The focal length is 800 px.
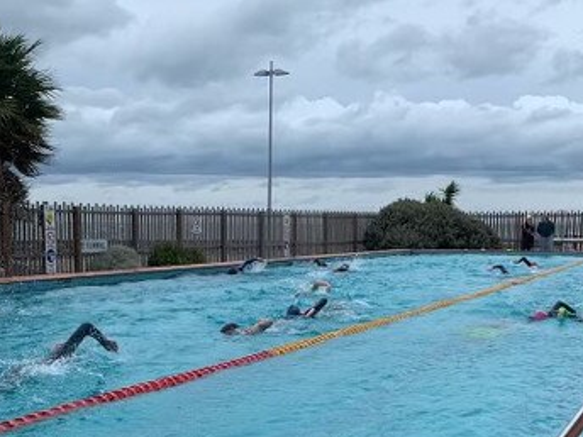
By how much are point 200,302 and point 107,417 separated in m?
7.72

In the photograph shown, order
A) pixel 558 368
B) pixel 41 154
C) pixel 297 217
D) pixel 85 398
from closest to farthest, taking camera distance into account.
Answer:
pixel 85 398
pixel 558 368
pixel 41 154
pixel 297 217

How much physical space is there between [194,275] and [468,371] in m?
10.5

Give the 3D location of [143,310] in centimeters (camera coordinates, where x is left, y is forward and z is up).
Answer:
(224, 1205, -140)

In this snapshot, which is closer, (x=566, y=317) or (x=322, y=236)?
(x=566, y=317)

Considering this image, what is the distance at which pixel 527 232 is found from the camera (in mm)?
28069

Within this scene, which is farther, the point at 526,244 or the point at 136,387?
the point at 526,244

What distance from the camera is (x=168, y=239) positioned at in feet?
65.6

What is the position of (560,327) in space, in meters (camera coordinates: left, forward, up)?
(-3.50, 10.55, -1.43)

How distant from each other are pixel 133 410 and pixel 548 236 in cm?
2365

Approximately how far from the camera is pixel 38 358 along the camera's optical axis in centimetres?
793

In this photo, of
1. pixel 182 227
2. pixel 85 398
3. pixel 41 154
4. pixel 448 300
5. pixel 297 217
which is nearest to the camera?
pixel 85 398

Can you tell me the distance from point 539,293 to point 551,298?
2.55 feet

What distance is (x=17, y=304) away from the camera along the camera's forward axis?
12.2 metres

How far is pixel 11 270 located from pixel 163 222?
4.59m

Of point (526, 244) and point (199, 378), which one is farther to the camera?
point (526, 244)

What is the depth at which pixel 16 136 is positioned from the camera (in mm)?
16416

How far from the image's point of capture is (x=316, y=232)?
26.4 meters

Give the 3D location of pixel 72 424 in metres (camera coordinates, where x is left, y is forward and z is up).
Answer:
(1.47, 5.28, -1.38)

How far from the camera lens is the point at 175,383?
661 cm

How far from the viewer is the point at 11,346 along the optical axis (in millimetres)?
8842

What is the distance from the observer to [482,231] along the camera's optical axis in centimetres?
2948

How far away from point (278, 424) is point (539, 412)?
196 cm
